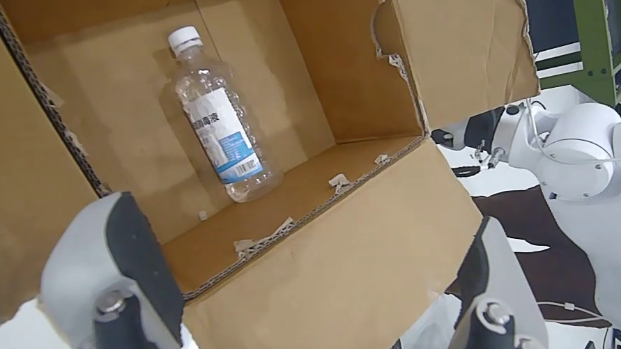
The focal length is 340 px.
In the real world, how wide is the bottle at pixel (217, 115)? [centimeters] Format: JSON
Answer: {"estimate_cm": 5.7}
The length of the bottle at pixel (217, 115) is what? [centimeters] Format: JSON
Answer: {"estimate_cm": 18.4}
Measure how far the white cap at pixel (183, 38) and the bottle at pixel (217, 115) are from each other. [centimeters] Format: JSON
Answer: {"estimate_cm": 8.2}
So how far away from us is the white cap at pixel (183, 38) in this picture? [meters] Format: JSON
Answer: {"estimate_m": 0.322}
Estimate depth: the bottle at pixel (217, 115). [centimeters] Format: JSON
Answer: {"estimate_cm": 32.8}
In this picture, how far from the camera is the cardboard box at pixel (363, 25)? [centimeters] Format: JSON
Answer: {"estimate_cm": 34.0}
